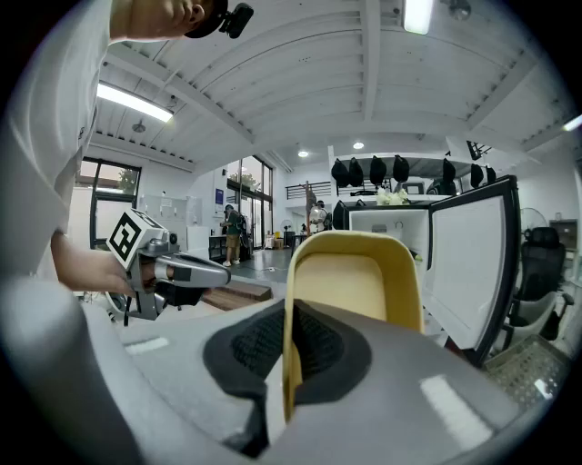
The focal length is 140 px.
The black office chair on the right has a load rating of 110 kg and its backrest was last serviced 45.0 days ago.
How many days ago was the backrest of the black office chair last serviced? The backrest of the black office chair was last serviced 45.0 days ago.
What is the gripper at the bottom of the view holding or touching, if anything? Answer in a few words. A yellow tray-like container
Please tell me whether the fridge located at column 396, row 228 or the point at column 282, row 208 is farther from the camera. The point at column 282, row 208.
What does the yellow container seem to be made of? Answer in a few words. Smooth plastic
Give the depth of the point at column 245, row 271 relative to the camera. Report lengths in m. 2.93 m.
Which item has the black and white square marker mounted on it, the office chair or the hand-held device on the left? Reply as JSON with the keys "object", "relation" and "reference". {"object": "black and white square marker", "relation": "on", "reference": "hand-held device on the left"}
